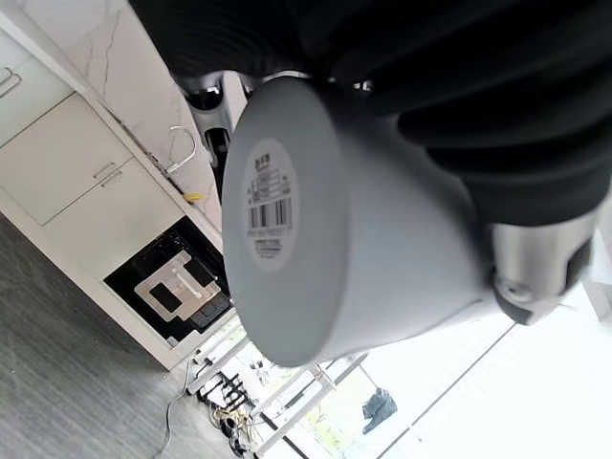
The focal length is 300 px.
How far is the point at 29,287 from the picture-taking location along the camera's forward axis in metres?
1.40

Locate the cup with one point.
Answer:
(325, 225)

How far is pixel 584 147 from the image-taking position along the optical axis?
47mm

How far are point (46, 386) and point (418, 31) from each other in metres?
1.64

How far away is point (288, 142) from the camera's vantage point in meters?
0.07

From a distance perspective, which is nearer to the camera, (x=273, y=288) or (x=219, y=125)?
(x=273, y=288)

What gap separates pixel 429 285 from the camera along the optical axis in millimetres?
76

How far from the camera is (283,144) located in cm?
7.7

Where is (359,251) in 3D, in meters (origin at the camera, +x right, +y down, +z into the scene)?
(0.010, 0.001, 0.064)

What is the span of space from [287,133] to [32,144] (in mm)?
2089

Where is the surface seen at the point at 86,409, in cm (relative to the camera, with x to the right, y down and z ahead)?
(-93.1, 66.9, 123.4)

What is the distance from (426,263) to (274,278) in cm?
4.1

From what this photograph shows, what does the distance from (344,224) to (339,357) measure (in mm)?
33

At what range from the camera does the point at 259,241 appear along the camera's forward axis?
9.0 centimetres

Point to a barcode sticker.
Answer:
[267, 206]

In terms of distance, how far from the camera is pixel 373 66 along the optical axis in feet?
0.18

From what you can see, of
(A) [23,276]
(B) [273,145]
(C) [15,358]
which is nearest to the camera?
(B) [273,145]

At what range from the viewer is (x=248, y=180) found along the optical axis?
9.2 cm

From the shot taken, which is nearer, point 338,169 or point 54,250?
point 338,169
